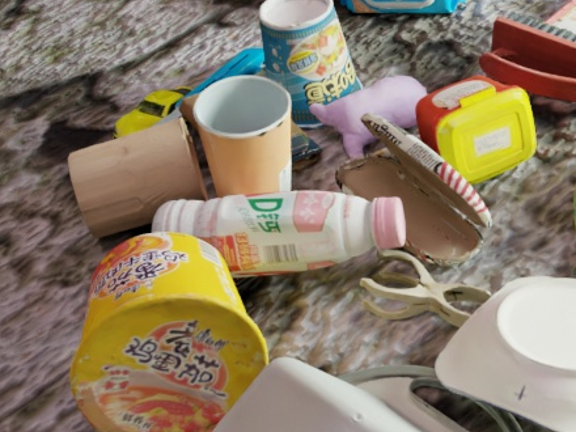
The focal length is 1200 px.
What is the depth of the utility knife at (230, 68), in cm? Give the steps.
Opposite edges: (171, 103), (264, 60)
True size across the line of sight ≈ 10.0 cm
Size in the image = √((264 - 171)² + (103 - 60)²) = 102 px
Distance = focal length × true size / size in the image = 1200 × 10.0 / 102 = 117.6 cm
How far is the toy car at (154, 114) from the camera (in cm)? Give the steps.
Opposite edges: (115, 137), (186, 88)
True size across the line of sight ≈ 8.4 cm
Size in the image = √((186 - 115)² + (137 - 88)²) = 86 px
Distance = focal length × true size / size in the image = 1200 × 8.4 / 86 = 117.2 cm
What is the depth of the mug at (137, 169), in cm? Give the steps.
Opposite edges: (74, 195), (196, 151)
True size across the line of sight ≈ 11.6 cm
Size in the image = √((196 - 74)² + (195 - 151)²) = 130 px
Distance = focal length × true size / size in the image = 1200 × 11.6 / 130 = 107.1 cm
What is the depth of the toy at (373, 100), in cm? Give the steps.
Opposite edges: (320, 122), (422, 84)
True size across the line of sight ≈ 10.2 cm
Size in the image = √((422 - 320)² + (122 - 84)²) = 109 px
Distance = focal length × true size / size in the image = 1200 × 10.2 / 109 = 112.3 cm
